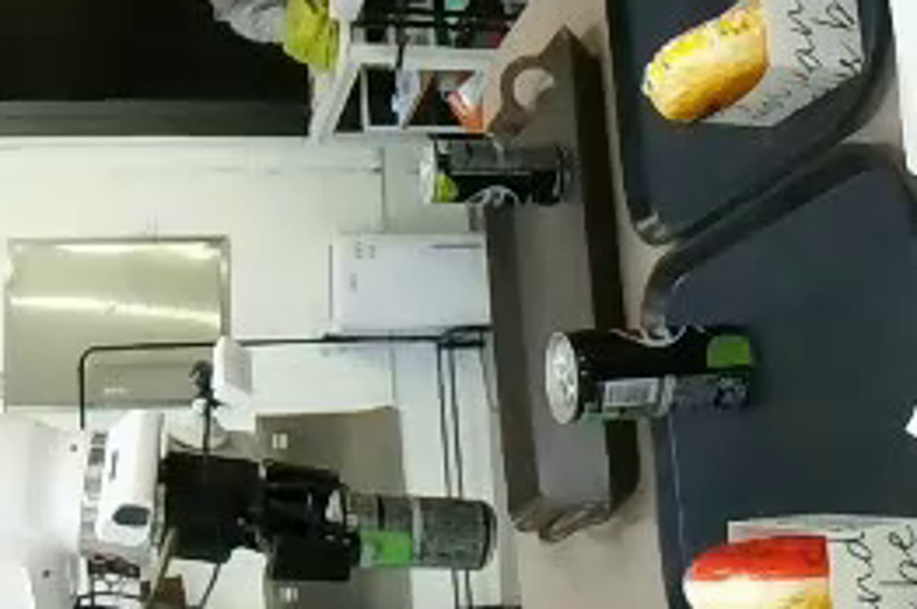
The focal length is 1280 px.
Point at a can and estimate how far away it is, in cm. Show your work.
Pixel: (603, 376)
Edge pixels: (546, 377), (749, 370)
Apparent span = √((749 - 546)² + (377 - 370)²) = 203 px
Physical span ≈ 10.9 cm
Distance = focal length × physical span / apparent span = 1280 × 10.9 / 203 = 68.7 cm
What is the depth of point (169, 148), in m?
3.789
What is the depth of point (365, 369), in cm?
391.8
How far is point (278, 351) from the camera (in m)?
3.824
